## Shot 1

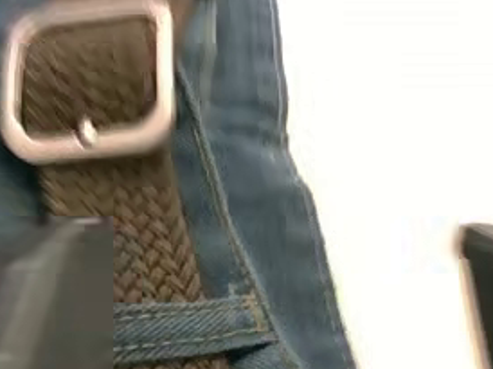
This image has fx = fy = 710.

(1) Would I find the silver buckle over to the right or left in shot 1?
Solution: left
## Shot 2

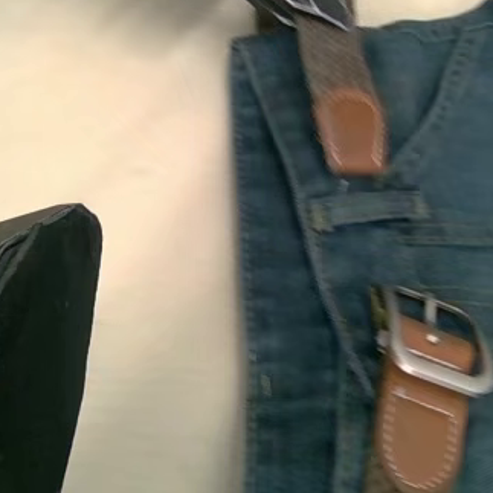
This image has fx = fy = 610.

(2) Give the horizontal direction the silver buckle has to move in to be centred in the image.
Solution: left
